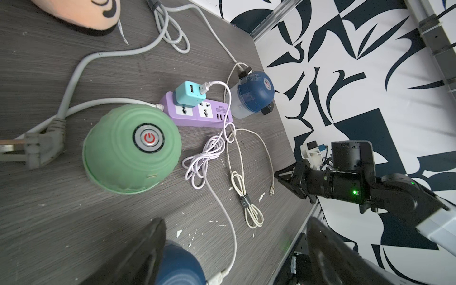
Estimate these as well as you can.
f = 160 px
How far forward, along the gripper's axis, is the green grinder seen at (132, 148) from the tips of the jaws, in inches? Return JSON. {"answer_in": 2.4}
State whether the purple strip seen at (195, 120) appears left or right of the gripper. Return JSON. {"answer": "left"}
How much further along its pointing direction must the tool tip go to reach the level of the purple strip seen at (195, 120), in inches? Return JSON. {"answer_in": 9.1}
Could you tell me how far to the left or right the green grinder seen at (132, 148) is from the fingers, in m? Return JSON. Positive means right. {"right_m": -0.089}
